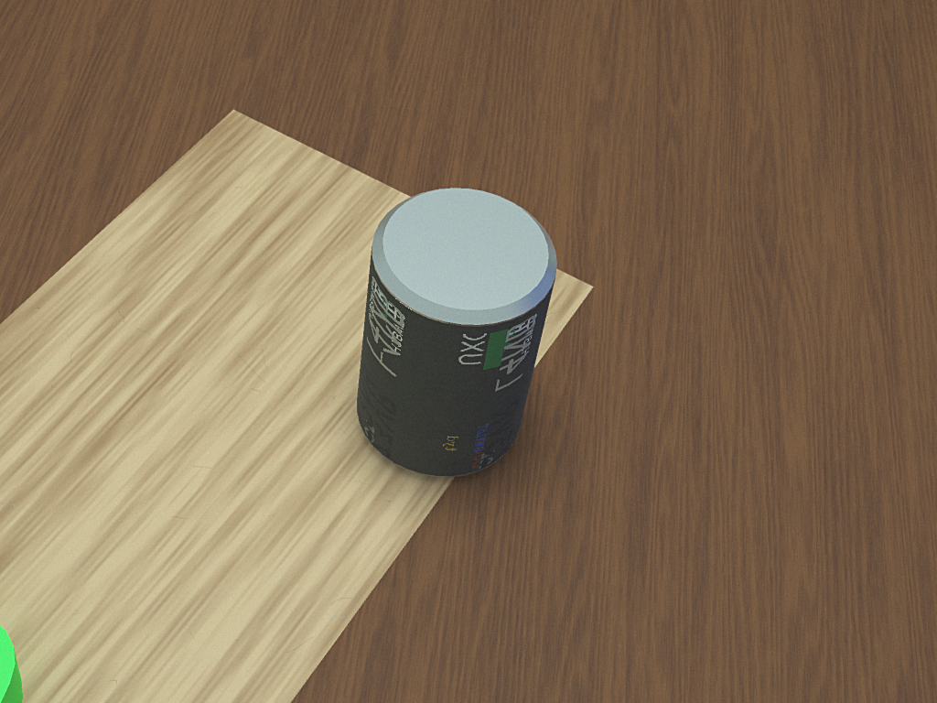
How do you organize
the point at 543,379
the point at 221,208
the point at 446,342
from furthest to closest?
1. the point at 221,208
2. the point at 543,379
3. the point at 446,342

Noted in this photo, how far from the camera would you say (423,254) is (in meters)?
0.595

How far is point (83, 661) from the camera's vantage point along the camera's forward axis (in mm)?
588

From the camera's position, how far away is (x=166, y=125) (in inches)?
30.85

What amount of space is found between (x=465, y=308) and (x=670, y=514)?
151 millimetres

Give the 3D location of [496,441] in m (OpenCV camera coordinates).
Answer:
(0.012, 0.039, 0.652)

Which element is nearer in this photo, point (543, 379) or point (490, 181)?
point (543, 379)

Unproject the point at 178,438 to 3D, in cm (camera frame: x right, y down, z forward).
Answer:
(-12.6, 3.8, 66.0)

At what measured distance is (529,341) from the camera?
0.609m

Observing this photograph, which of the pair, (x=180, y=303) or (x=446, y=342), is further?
(x=180, y=303)

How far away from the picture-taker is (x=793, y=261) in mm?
774

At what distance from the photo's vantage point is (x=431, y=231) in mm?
604

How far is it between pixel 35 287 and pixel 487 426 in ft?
0.748

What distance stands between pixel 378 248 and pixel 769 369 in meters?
0.225

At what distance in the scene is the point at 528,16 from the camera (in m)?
0.876

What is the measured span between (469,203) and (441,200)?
0.038ft

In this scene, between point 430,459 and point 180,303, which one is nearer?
point 430,459

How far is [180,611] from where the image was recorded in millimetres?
607

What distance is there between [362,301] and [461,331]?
14.8cm

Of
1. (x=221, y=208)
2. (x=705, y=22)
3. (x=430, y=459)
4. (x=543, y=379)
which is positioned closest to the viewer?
(x=430, y=459)

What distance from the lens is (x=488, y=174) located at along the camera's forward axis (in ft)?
2.587

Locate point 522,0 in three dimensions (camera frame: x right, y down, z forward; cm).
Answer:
(3.2, -20.4, 88.5)
